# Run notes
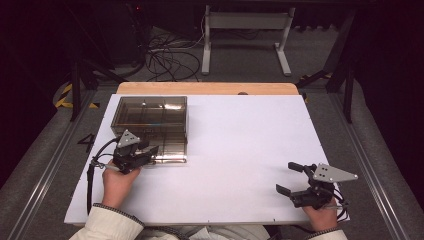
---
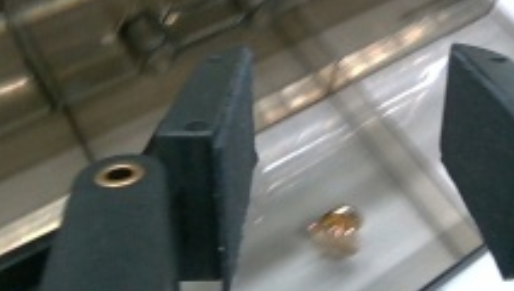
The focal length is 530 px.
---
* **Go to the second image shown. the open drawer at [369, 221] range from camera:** 149 millimeters
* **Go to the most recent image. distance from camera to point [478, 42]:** 185 millimeters
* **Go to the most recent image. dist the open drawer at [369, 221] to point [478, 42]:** 85 millimeters
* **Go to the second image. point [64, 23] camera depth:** 106 millimeters
